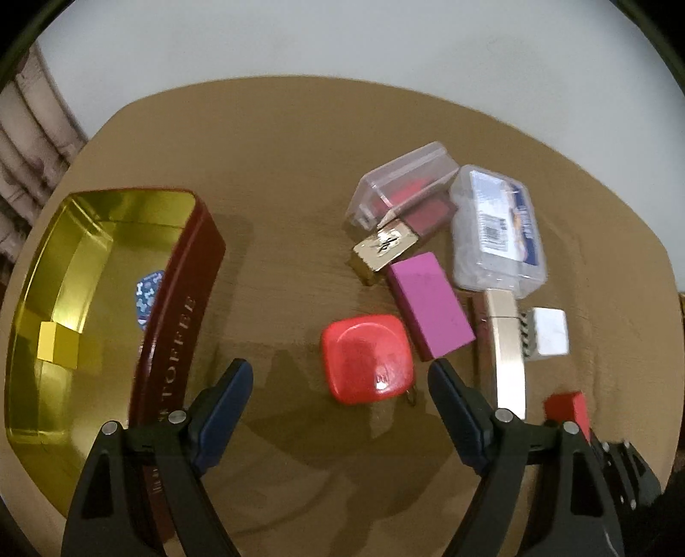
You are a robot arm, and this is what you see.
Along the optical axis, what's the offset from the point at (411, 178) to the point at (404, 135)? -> By about 0.086m.
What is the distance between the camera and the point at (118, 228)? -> Depth: 0.179m.
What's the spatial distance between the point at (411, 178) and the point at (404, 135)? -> Straight line: 0.126m.
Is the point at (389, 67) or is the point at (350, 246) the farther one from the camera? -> Probably the point at (389, 67).
